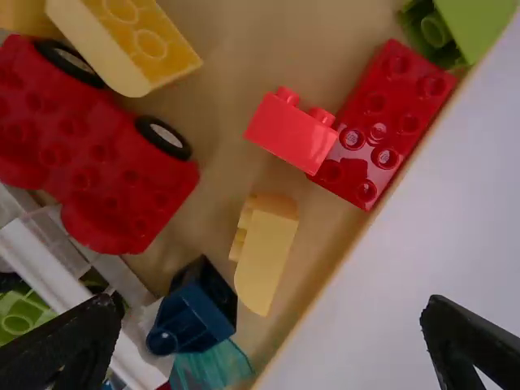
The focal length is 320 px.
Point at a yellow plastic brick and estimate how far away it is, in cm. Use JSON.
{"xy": [268, 223], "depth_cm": 13.2}
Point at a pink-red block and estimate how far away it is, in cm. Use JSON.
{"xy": [385, 117], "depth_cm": 12.8}
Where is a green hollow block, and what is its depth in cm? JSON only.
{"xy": [452, 32], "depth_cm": 11.9}
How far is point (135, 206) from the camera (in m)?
0.139
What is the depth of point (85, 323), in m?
0.079
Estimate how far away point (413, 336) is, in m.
0.180
